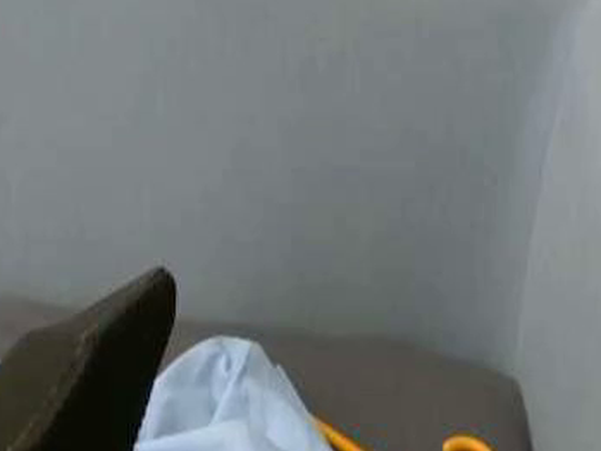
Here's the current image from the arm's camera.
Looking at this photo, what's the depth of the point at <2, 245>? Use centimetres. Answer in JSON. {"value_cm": 75.4}
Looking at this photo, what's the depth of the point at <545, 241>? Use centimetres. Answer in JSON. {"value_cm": 56.6}
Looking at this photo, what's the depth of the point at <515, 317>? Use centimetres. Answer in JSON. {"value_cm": 63.5}
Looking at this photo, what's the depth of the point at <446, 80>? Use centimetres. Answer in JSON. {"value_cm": 60.4}
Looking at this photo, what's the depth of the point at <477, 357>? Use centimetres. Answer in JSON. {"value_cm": 68.3}
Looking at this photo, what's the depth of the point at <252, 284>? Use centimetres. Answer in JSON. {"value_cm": 71.1}
